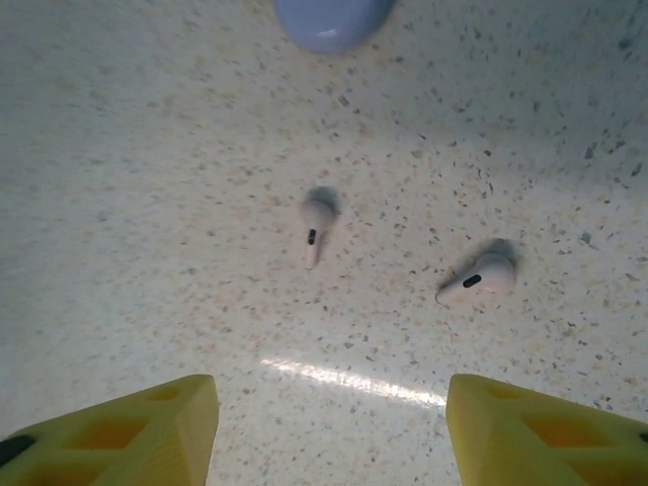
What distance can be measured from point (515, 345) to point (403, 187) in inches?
3.19

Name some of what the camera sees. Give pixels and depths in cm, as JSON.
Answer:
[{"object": "closed lilac case", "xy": [332, 18], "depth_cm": 15.1}]

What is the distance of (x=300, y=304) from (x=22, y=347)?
242 millimetres

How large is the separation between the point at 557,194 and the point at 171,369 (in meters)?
0.224

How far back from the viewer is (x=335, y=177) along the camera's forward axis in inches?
7.14

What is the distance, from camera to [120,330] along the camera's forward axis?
25.2cm

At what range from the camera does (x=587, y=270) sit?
0.150 metres

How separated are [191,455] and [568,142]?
0.156 metres

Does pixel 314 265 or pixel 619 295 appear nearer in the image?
pixel 619 295

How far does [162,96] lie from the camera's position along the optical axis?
0.210 meters

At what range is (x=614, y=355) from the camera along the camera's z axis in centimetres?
15.1

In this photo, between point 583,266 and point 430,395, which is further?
point 430,395

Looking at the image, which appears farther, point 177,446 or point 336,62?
point 336,62

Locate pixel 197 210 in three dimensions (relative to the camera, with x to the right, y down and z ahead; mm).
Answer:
(-69, -20, 214)

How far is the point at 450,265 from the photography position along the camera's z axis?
168 mm

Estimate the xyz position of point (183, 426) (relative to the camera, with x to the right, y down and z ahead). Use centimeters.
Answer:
(-2.7, 3.4, 7.4)

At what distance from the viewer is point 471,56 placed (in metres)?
0.152

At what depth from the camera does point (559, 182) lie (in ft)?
0.487
